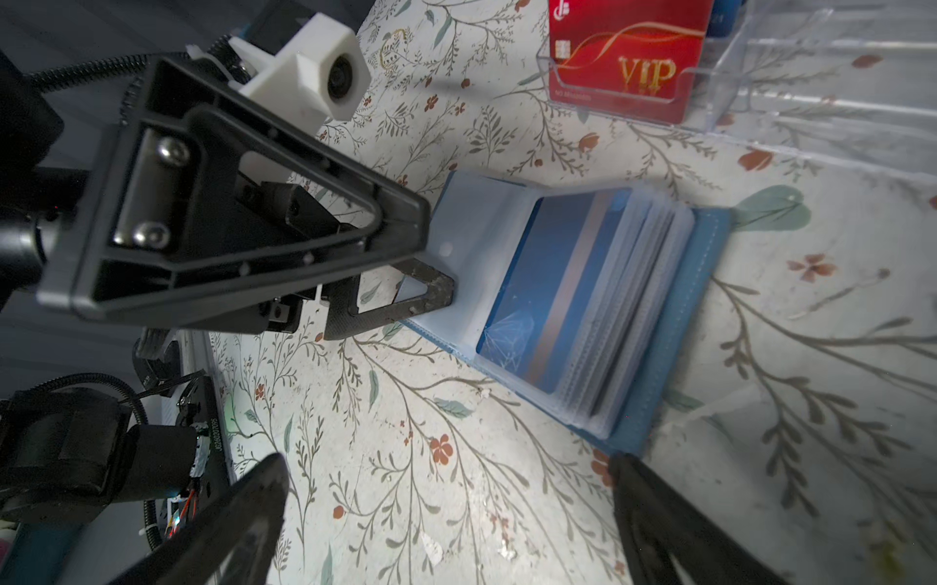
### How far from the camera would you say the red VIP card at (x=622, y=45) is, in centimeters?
~16.3 cm

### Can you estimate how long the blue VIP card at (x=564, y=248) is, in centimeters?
~8.6 cm

